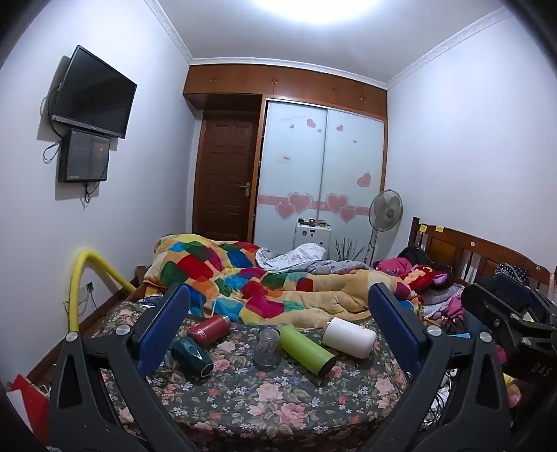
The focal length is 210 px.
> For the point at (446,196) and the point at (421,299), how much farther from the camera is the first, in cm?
34 cm
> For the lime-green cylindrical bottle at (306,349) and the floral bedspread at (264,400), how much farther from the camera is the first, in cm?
11 cm
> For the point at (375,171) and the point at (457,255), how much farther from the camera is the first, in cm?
127 cm
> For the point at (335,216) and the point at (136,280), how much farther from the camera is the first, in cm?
82 cm
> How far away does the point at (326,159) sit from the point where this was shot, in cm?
233 cm
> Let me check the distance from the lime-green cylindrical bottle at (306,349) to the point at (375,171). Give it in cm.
241 cm
